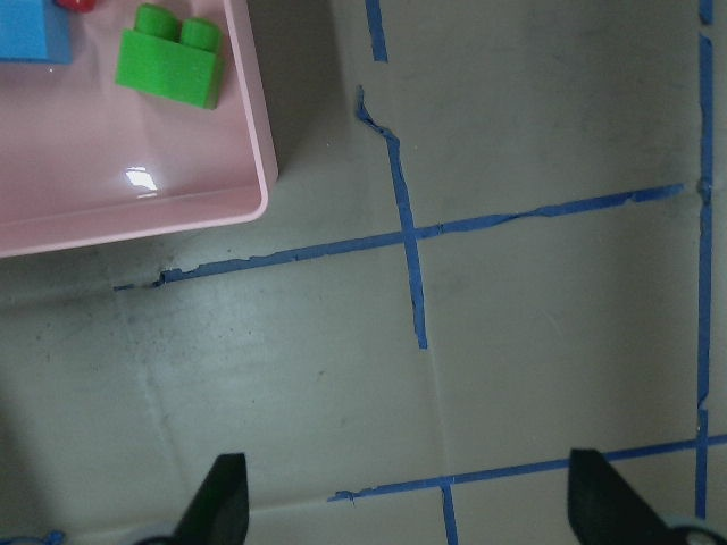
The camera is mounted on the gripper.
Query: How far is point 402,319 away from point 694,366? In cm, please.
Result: The distance is about 25.9 cm.
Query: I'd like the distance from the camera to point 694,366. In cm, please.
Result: Roughly 45.7 cm.
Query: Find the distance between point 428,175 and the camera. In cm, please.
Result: Around 40.9 cm.
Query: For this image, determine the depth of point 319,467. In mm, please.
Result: Maybe 486 mm.
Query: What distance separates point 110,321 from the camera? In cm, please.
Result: Depth: 44.6 cm.
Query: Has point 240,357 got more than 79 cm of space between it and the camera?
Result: no
